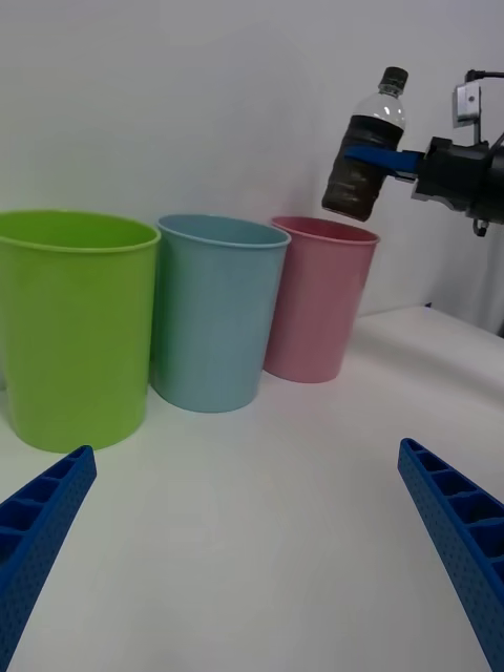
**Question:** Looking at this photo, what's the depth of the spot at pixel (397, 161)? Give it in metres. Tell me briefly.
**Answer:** The spot at pixel (397, 161) lies at roughly 0.45 metres from the camera.

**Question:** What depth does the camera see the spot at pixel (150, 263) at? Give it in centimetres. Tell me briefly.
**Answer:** The spot at pixel (150, 263) is at a depth of 39 centimetres.

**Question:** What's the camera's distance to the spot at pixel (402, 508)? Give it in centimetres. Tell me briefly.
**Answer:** The z-distance from the camera to the spot at pixel (402, 508) is 40 centimetres.

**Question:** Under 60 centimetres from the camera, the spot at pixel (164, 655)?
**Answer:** Yes

